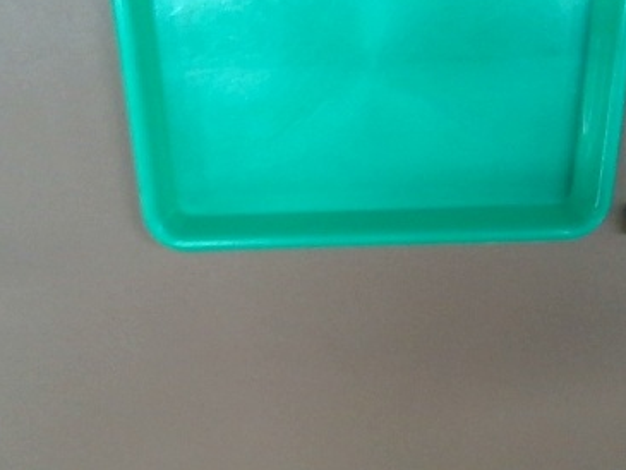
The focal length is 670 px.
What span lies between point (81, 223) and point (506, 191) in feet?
1.05

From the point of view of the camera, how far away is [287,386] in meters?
0.56

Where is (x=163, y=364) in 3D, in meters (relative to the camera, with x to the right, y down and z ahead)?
(-0.124, 0.108, 0.551)

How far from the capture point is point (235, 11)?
459 millimetres

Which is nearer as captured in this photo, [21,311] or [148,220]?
[148,220]

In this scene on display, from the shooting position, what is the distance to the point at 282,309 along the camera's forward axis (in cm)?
53.3

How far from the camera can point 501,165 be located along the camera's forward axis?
1.609 feet

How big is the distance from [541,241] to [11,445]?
48.1 cm

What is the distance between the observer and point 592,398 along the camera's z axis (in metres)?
0.56

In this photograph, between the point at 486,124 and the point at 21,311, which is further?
the point at 21,311

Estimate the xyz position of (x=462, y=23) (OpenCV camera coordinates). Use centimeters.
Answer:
(10.1, -14.2, 45.8)

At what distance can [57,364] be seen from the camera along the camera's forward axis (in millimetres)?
553

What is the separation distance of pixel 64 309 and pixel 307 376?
205 millimetres

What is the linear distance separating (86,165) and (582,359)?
42.4cm

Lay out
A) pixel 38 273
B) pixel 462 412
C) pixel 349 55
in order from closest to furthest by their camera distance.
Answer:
pixel 349 55 < pixel 38 273 < pixel 462 412

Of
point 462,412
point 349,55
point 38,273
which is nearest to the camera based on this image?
point 349,55

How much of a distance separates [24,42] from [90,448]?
0.34 metres

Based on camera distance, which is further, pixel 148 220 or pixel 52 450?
pixel 52 450

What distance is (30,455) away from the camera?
584 mm

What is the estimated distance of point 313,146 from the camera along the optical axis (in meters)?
0.49

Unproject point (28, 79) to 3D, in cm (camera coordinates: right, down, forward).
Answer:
(-19.8, -10.7, 47.6)

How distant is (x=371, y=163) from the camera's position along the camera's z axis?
49.2cm

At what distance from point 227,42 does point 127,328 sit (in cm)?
23.8
